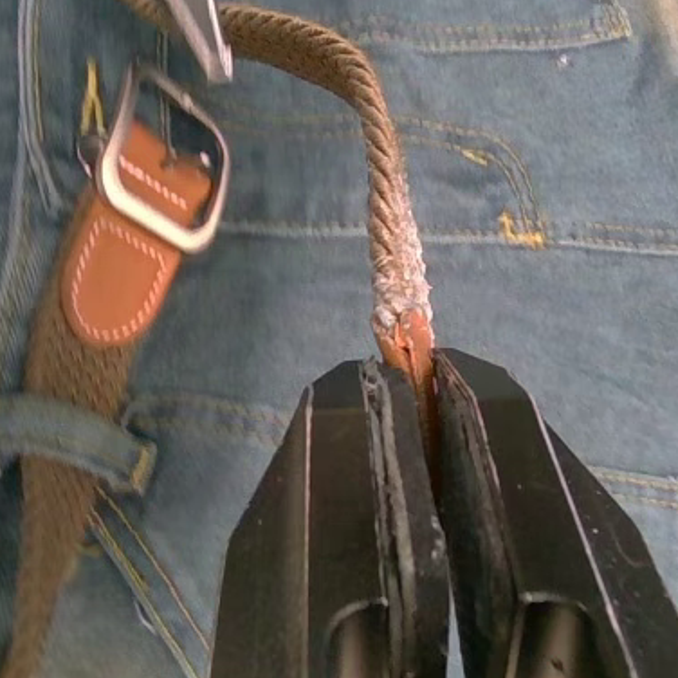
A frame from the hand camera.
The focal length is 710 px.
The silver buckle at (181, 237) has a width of 3.6 cm.
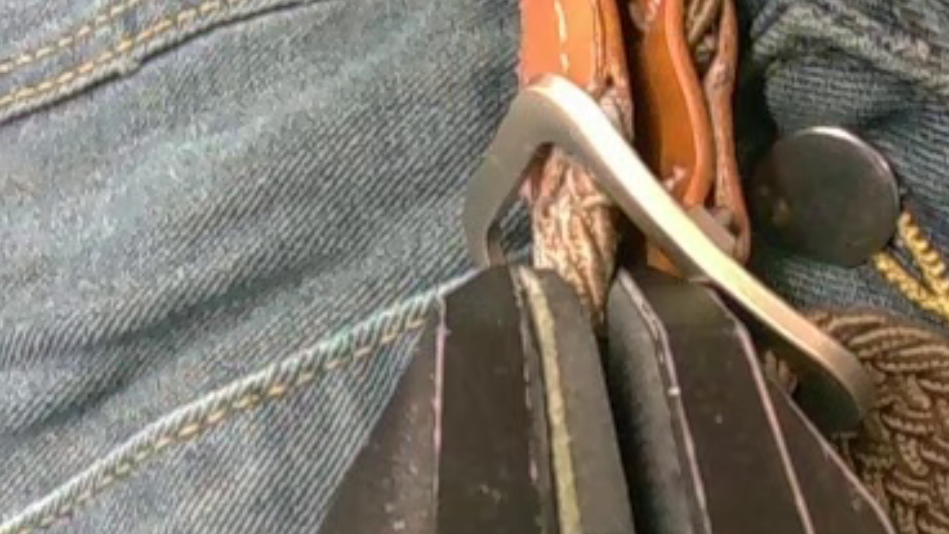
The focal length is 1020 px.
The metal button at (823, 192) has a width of 1.5 cm.
